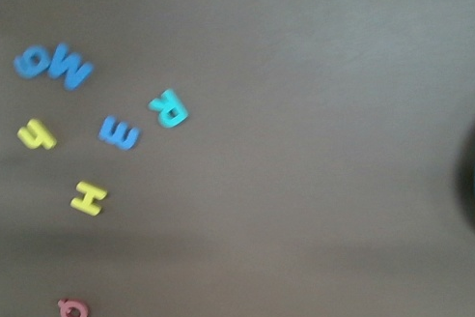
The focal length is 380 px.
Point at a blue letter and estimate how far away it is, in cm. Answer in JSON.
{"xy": [63, 64], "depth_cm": 37.0}
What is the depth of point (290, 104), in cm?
38.2
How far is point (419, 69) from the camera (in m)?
0.37
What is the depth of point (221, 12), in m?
0.36
